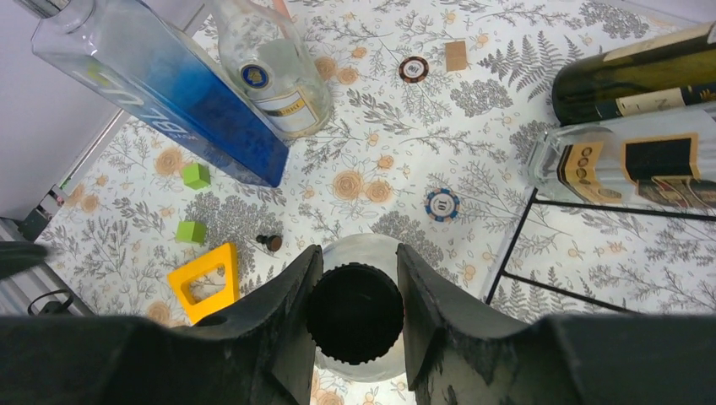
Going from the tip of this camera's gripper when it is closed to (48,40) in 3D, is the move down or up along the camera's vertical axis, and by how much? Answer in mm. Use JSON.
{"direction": "up", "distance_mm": 125}

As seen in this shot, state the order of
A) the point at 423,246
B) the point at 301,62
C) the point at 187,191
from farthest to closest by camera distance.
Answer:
the point at 187,191 > the point at 423,246 > the point at 301,62

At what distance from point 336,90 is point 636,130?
1.141ft

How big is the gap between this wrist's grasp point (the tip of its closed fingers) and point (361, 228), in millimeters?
295

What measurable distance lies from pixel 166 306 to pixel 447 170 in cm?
39.9

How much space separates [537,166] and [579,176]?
52 mm

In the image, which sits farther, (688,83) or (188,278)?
(188,278)

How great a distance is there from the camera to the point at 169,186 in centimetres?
52.4

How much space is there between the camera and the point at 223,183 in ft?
1.657

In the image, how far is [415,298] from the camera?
9.6cm

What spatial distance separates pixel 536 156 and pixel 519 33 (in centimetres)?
19.4

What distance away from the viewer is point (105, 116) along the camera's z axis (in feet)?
1.949

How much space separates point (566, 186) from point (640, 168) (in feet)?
0.238

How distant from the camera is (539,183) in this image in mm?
379

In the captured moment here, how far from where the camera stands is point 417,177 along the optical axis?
44.7cm

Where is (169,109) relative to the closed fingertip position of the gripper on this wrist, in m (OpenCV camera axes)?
(-0.156, -0.098, 0.146)

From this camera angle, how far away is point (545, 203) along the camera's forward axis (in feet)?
1.327

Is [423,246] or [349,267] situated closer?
[349,267]

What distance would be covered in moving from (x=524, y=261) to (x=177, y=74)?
1.246ft

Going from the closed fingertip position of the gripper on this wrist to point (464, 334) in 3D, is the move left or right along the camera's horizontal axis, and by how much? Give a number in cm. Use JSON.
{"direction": "right", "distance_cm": 1.6}

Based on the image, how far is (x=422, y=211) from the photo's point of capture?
434mm

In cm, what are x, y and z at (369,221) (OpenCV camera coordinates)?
(1.0, 1.8, 44.5)

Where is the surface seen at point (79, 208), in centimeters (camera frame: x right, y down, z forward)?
(-42.9, 0.3, 55.0)

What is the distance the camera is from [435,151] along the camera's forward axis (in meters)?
0.450

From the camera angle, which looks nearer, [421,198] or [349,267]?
[349,267]

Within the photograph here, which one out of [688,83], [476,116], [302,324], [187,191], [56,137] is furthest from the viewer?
[56,137]

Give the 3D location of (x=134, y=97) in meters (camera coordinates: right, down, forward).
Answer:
(-0.176, -0.085, 0.280)
